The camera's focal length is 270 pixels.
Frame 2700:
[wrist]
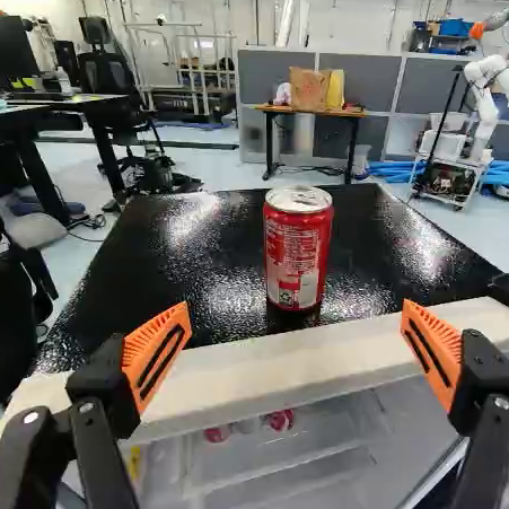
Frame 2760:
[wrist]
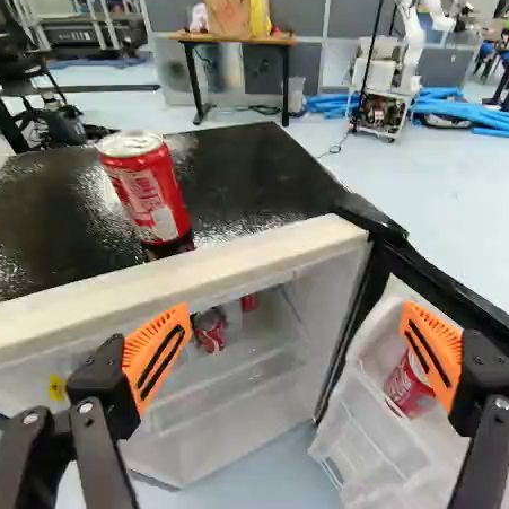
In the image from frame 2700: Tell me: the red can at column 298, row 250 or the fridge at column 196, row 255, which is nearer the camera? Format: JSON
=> {"result": "red can"}
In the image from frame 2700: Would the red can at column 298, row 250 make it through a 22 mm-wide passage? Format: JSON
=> {"result": false}
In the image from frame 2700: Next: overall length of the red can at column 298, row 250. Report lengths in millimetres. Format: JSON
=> {"result_mm": 111}
